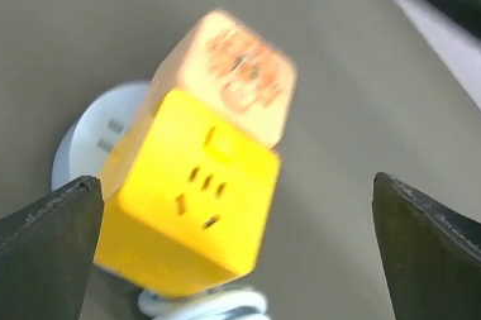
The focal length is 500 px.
> Edge to edge, how wide is the plug near column 187, row 178? Use a full sentence.
The width across the plug near column 187, row 178 works out to 70 millimeters.
